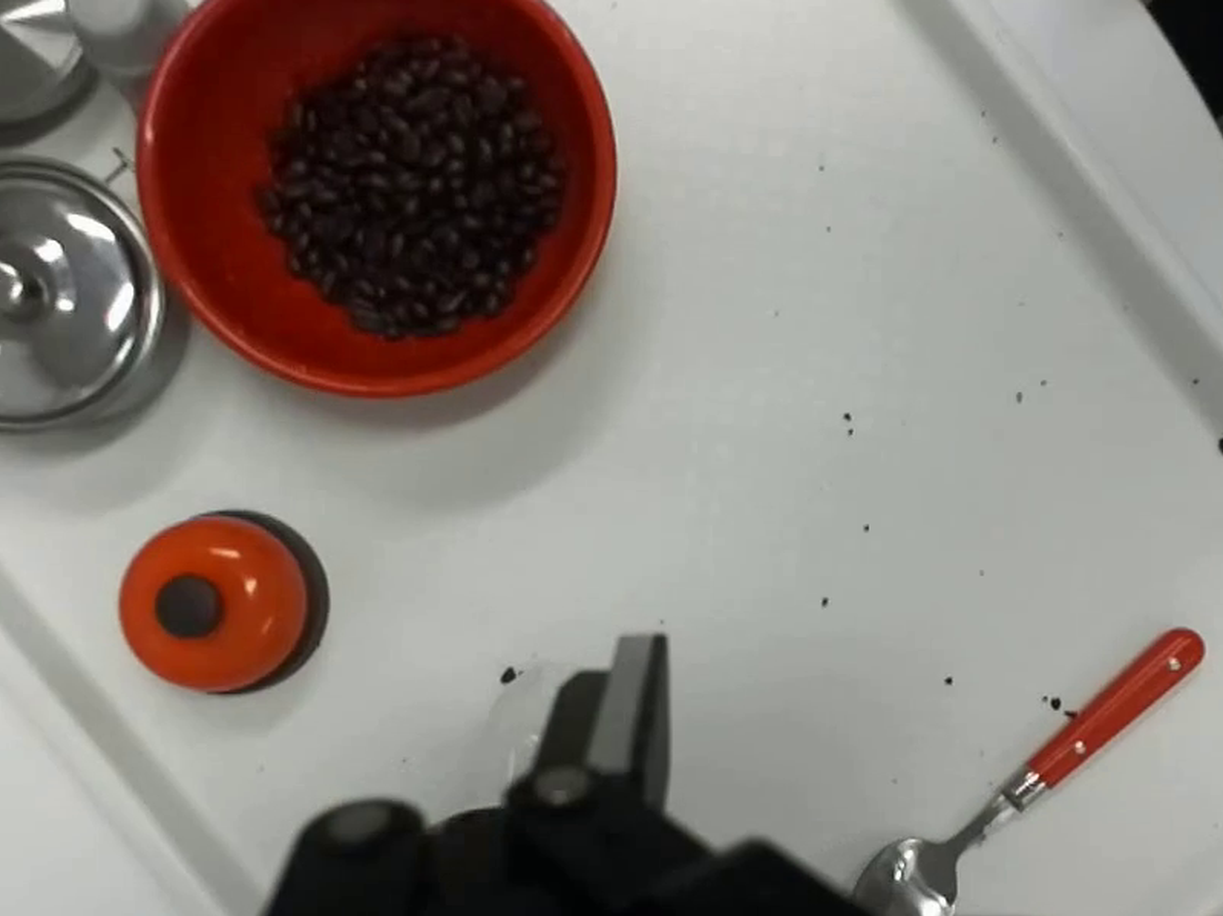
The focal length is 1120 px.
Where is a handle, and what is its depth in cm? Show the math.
Location: (1157, 671)
Opposite edges: (1012, 800), (1197, 635)
Span in the image = √((1197 − 1012)² + (800 − 635)²) = 248 px
Real span ≈ 9.8 cm
Depth = focal length × real span ÷ span in the image = 1120 × 9.8 ÷ 248 = 44.3 cm
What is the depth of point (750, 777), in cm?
44.8
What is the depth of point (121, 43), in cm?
39.2
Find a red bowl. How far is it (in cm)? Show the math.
Location: (258, 48)
Opposite edges: (140, 198), (613, 198)
Span in the image = 613 − 140 = 473 px
Real span ≈ 16.2 cm
Depth = focal length × real span ÷ span in the image = 1120 × 16.2 ÷ 473 = 38.4 cm
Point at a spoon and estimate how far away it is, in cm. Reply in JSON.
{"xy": [904, 890], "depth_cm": 43.7}
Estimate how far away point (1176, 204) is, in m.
0.47
